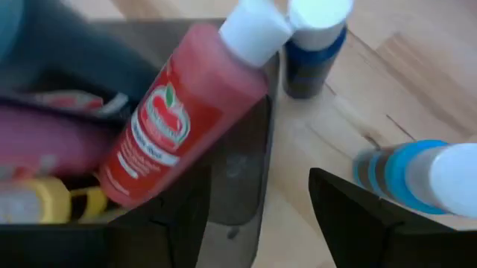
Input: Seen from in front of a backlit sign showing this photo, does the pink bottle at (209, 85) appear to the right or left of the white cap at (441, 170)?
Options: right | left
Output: left
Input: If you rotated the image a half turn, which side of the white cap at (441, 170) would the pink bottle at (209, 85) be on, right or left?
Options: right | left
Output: right
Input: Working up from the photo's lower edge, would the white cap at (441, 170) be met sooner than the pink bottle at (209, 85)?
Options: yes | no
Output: yes
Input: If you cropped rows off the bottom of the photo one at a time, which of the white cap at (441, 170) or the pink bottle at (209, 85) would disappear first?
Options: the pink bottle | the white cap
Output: the white cap
